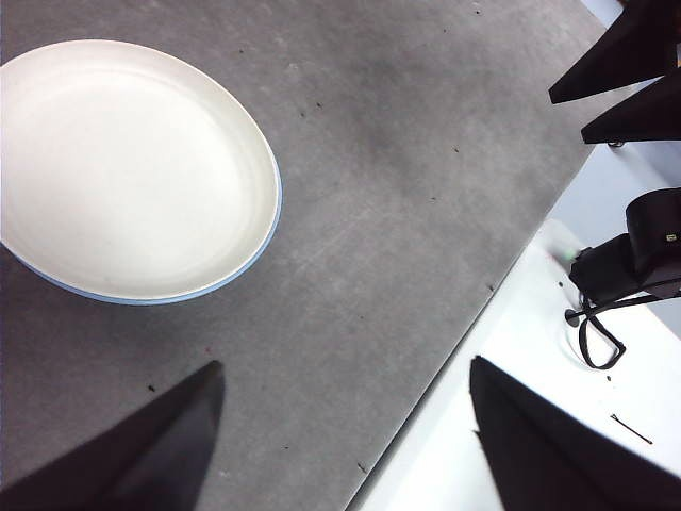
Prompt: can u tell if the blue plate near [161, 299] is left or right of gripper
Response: Left.

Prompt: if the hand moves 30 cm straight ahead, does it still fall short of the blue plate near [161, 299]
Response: No.

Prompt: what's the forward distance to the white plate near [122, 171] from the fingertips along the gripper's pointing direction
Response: 243 mm.

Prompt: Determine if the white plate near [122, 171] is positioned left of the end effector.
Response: Yes.

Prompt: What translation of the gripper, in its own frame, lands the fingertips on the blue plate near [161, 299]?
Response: 120 mm to the left; 62 mm down; 173 mm forward.

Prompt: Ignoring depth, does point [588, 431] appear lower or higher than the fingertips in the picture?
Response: Lower.

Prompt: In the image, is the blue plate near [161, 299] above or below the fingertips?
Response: Above.

